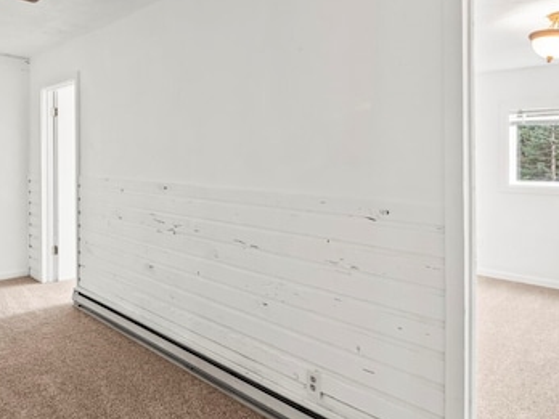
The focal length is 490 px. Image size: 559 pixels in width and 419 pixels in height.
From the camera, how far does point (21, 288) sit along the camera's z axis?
4692 millimetres

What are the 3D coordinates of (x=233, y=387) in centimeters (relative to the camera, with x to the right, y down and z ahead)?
(-27, 97, 284)

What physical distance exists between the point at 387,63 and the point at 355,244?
2.64 ft

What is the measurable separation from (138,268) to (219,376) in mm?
1070

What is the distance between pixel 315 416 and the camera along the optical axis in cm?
252

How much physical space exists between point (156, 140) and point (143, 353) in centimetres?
145

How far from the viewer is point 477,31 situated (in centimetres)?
411

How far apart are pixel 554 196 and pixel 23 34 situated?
18.2 ft

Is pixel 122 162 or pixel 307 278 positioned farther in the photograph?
pixel 122 162

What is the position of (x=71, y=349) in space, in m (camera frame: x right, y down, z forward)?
(-1.44, 0.95, 3.34)

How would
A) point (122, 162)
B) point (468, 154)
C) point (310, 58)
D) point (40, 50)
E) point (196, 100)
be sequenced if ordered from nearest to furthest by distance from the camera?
point (468, 154) → point (310, 58) → point (196, 100) → point (122, 162) → point (40, 50)

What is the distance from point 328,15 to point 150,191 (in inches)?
71.1

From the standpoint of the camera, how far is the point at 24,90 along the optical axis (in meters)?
4.89

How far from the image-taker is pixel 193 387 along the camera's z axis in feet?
9.60

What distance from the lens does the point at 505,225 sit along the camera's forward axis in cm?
589

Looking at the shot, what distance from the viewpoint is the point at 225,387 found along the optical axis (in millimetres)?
2901

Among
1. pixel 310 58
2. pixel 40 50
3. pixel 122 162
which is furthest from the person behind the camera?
pixel 40 50

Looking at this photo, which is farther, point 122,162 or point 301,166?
point 122,162

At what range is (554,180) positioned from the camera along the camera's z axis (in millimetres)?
5689

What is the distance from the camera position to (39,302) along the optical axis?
4301 mm

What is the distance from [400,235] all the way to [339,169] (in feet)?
1.33

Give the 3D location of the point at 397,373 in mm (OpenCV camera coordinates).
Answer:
(465, 656, 2206)

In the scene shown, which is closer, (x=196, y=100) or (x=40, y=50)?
(x=196, y=100)
